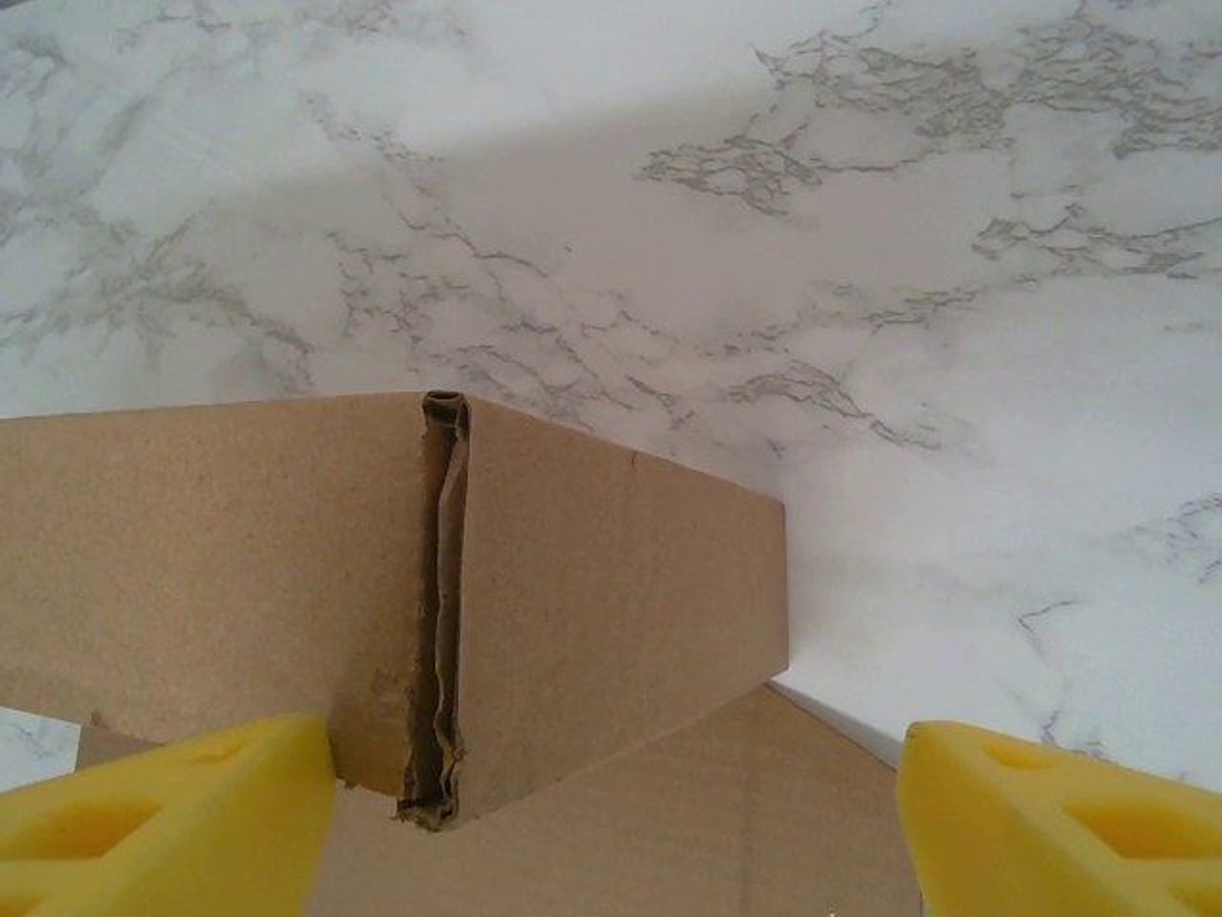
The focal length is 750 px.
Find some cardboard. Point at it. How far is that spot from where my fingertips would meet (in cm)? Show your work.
Where the fingertips would meet: at (615, 754), depth ≈ 9.3 cm
Cardboard: at (506, 597), depth ≈ 9.8 cm
Ahead = object depth − fingertip depth = 9.8 − 9.3 = 0.5 cm
Right of the fingertips ≈ -1.4 cm
Down from the fingertips ≈ -1.9 cm
Straight-line distance = √(ahead² + right² + down²) = √(0.5² + (-1.4)² + (-1.9)²) = 2.4 cm
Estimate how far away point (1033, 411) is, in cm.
20.3
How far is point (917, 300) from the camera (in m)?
0.22
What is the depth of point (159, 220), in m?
0.40
